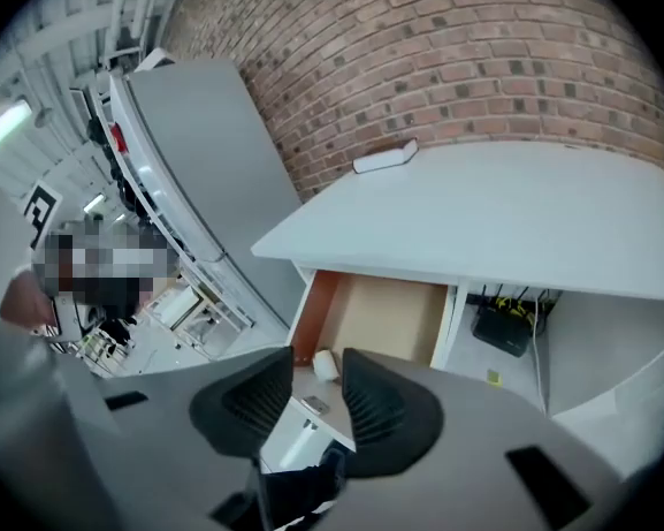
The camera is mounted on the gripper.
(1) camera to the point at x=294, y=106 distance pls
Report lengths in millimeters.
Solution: It's 598 millimeters away.
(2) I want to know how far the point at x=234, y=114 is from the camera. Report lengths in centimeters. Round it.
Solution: The camera is 53 centimeters from the point at x=234, y=114.
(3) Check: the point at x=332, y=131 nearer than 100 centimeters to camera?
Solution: yep
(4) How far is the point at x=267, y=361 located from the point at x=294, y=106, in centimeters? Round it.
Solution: That's roughly 93 centimeters.
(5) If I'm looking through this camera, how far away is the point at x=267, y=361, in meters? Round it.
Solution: The camera is 0.09 meters from the point at x=267, y=361.
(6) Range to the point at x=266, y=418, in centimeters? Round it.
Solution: Roughly 8 centimeters from the viewpoint.
